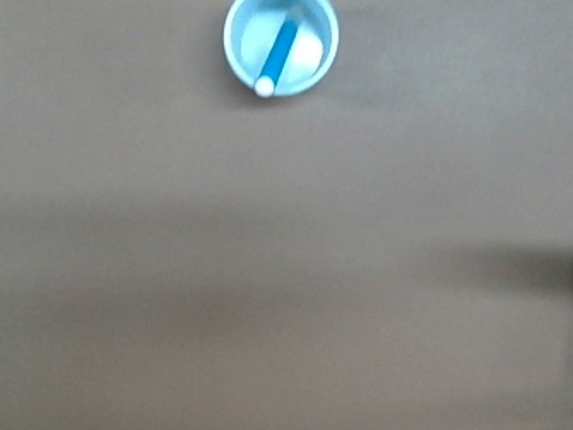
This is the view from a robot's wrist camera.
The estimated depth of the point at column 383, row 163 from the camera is 62.8 cm.
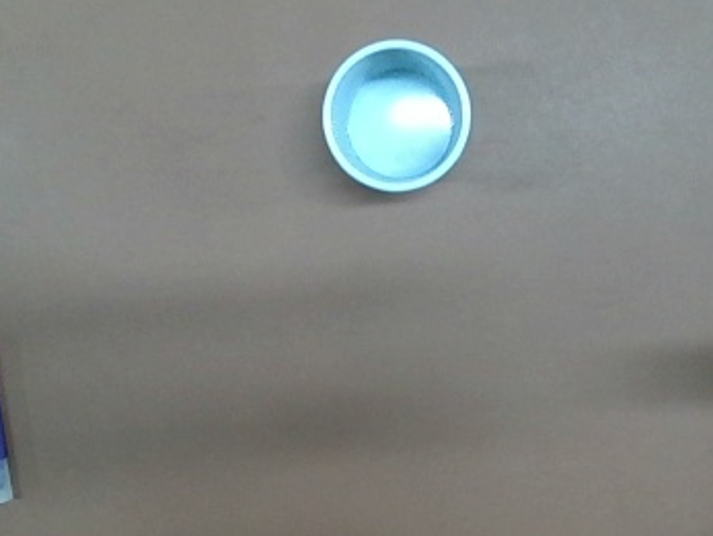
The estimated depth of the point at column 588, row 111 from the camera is 57.4 cm.
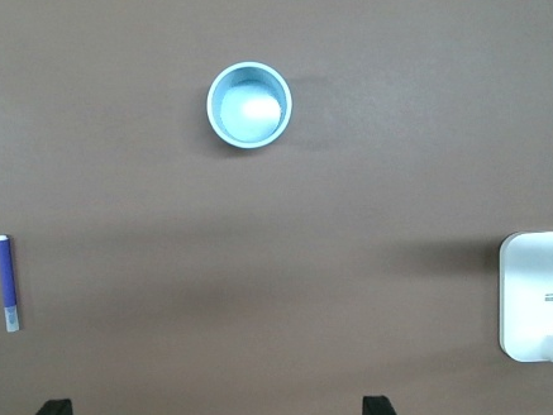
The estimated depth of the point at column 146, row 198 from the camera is 63.2 cm.
